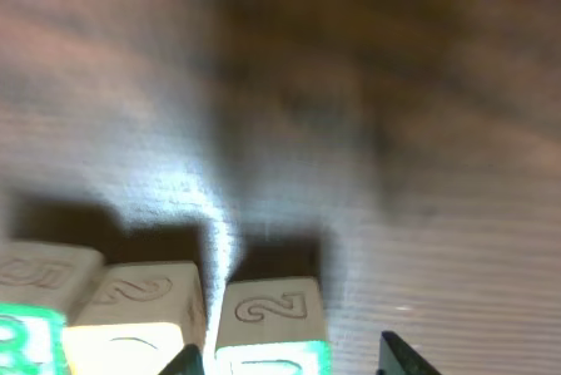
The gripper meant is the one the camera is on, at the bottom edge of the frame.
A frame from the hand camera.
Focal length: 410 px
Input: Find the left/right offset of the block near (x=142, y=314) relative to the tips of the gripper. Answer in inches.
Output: left 1.4 in
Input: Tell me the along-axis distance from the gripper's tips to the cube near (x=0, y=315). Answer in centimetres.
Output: about 0.7 cm
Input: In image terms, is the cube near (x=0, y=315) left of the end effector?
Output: yes
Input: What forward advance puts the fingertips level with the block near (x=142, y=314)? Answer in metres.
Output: about 0.013 m
